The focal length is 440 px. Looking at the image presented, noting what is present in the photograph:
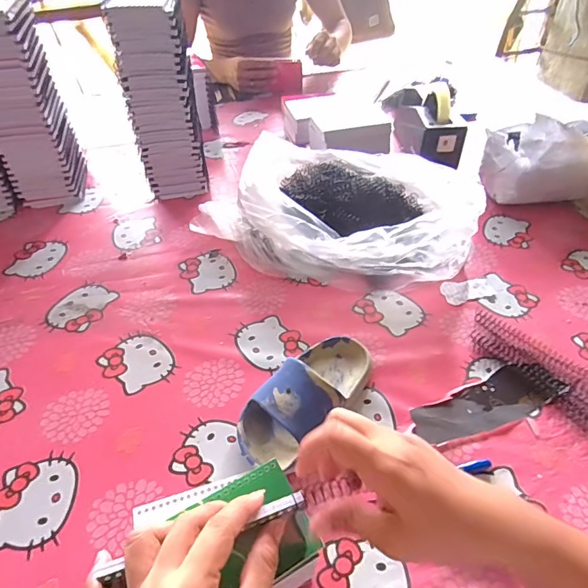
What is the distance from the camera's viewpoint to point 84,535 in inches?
15.64

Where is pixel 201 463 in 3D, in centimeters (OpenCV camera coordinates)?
(-9.1, 16.6, 44.2)

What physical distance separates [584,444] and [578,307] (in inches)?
8.13

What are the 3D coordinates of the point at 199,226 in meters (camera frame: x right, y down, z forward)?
(-0.147, -0.105, 0.685)

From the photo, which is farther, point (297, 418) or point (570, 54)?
point (570, 54)

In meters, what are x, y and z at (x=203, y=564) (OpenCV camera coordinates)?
(-0.048, 0.145, 0.243)

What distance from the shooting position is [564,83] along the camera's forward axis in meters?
2.016

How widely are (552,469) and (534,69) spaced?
2277mm

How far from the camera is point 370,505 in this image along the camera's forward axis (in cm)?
28.3

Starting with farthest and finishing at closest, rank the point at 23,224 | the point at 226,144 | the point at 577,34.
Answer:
1. the point at 577,34
2. the point at 226,144
3. the point at 23,224

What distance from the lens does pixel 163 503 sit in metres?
0.417

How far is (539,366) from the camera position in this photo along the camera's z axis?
51.0 centimetres

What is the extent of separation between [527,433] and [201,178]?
0.612m

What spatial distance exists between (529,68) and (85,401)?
2453mm

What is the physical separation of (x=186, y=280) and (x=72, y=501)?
30.1 centimetres

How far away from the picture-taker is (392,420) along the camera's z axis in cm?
47.1

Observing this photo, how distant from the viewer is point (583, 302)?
59.0 cm

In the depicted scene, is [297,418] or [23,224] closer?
[297,418]

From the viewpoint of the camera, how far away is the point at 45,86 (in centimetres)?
67.5

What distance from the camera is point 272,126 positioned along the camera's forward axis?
0.991 m

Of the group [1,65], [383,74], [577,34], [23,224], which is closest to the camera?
[1,65]

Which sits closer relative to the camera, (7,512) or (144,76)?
(7,512)

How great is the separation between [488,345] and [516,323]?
0.064 meters
